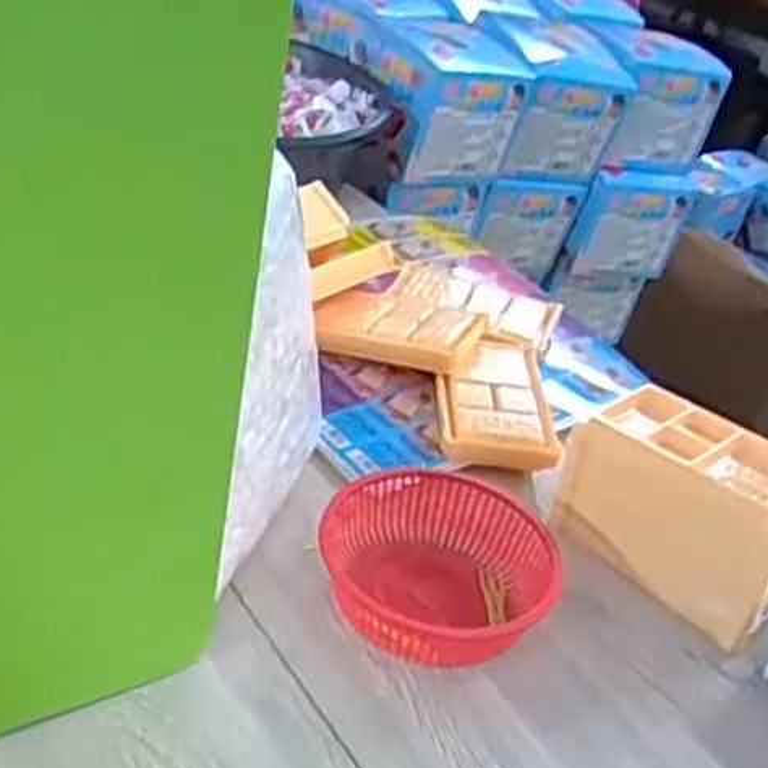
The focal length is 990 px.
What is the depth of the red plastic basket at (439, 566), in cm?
59.5
